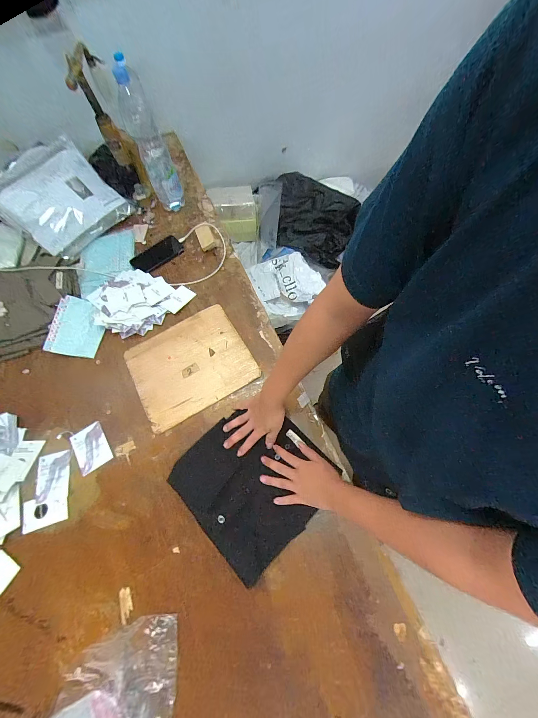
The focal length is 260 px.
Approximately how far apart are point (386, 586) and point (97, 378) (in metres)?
0.769

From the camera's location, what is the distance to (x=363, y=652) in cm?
45.4

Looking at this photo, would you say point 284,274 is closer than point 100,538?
No

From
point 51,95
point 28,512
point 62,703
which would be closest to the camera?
point 62,703

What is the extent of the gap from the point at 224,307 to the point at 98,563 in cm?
62.4

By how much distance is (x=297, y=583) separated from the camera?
1.621 feet

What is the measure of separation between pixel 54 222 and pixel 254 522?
96.4 centimetres

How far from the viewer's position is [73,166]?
2.618ft

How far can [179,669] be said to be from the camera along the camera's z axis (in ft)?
1.488

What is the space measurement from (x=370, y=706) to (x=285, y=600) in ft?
0.616

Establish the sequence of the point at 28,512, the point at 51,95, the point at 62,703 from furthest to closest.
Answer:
the point at 51,95 → the point at 28,512 → the point at 62,703

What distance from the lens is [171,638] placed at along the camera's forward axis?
0.468 meters

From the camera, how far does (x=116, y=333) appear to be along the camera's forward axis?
2.326 ft

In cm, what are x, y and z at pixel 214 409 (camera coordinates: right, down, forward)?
(-13.0, 12.0, 62.9)

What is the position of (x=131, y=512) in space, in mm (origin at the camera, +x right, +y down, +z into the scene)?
(-287, 318, 550)

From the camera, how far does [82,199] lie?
80.2cm

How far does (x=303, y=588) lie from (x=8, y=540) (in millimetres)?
588

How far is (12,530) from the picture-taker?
529 millimetres

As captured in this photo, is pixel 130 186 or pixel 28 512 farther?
pixel 130 186

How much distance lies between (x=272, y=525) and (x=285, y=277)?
0.854 metres

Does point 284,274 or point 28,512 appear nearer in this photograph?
point 28,512

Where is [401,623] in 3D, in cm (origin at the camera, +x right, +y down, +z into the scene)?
(23.3, 46.5, 46.6)

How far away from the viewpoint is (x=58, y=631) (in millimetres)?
481
